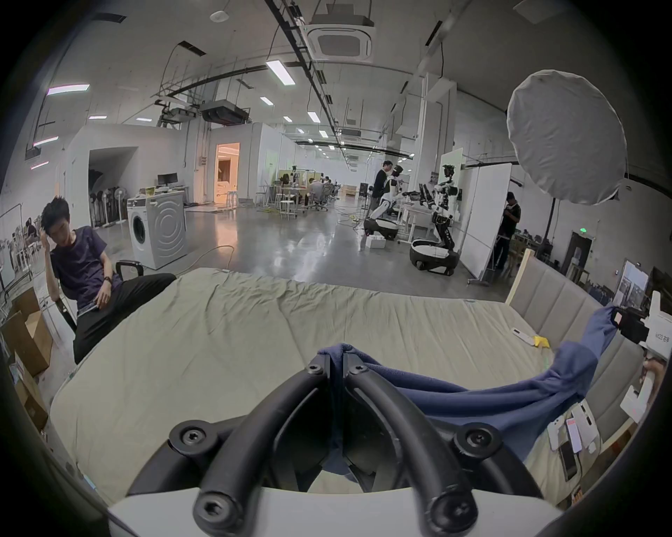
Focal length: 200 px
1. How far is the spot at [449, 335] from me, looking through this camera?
28.4 inches
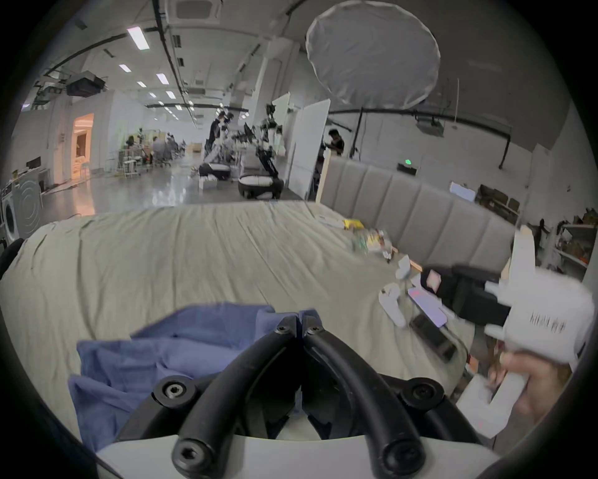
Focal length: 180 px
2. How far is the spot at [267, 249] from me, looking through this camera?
22.4 inches
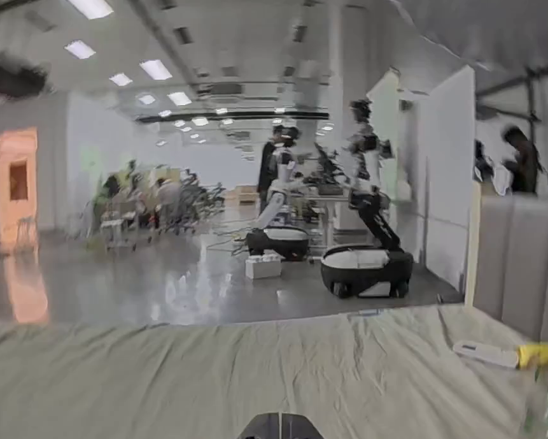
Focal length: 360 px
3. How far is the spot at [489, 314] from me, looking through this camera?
34.6 inches
